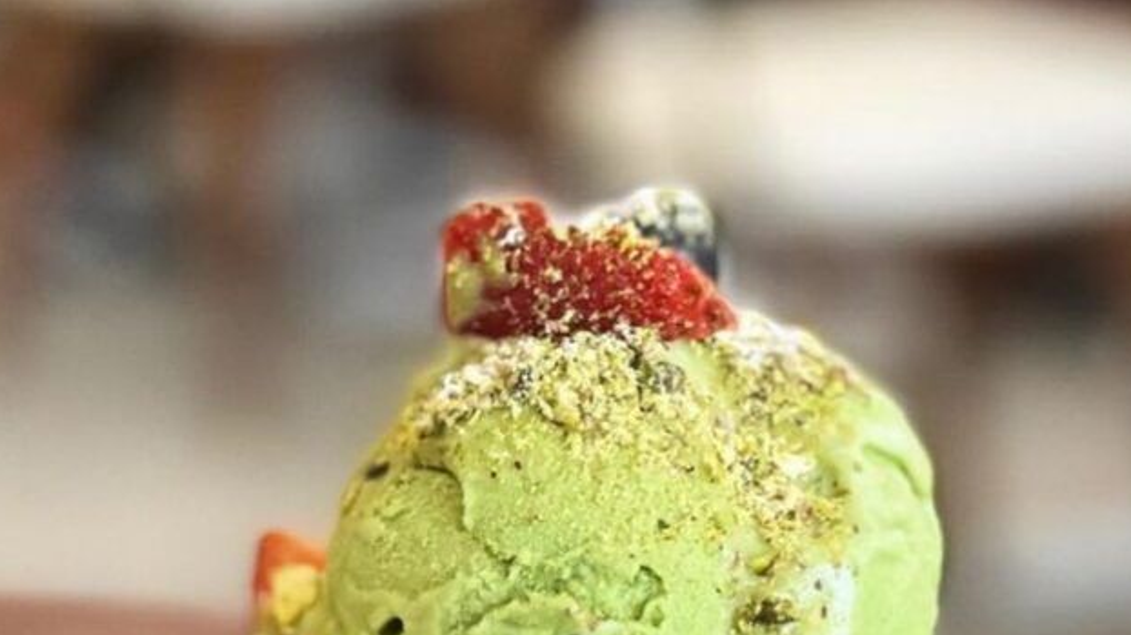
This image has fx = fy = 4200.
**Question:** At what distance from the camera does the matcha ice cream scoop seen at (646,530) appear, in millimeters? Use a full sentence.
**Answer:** The matcha ice cream scoop seen at (646,530) lies at roughly 431 mm from the camera.

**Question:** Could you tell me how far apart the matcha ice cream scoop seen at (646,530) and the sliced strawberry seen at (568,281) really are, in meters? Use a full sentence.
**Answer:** Taking depth into account, the matcha ice cream scoop seen at (646,530) and the sliced strawberry seen at (568,281) are 0.030 m apart.

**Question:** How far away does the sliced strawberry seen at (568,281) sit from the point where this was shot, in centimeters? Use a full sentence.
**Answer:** The distance between the lens and the sliced strawberry seen at (568,281) is 44.2 cm.

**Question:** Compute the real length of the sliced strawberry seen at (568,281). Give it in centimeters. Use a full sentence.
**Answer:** Based on the photo, the length of the sliced strawberry seen at (568,281) is estimated at 3.1 cm.

